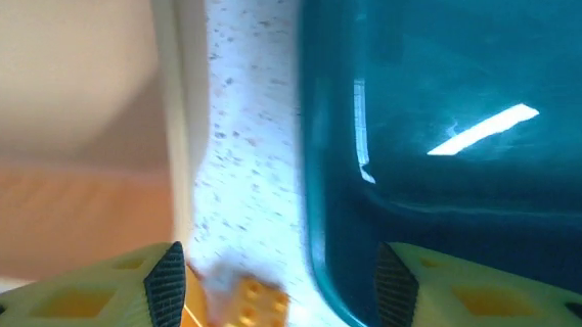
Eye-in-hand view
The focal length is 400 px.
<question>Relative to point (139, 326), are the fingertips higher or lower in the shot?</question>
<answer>higher</answer>
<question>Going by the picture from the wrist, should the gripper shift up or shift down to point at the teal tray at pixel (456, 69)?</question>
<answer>up</answer>
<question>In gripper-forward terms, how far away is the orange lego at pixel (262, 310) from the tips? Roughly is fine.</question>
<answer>80mm</answer>
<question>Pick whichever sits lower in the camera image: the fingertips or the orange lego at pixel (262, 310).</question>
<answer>the orange lego at pixel (262, 310)</answer>
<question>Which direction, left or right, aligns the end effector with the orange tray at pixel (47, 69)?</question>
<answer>left</answer>
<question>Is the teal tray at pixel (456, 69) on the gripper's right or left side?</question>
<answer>right</answer>
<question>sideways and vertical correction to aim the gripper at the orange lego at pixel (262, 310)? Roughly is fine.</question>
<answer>8mm left, 121mm down</answer>
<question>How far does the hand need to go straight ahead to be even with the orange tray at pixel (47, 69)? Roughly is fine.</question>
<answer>106mm</answer>
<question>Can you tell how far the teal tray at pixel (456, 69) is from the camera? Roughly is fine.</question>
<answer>158mm</answer>
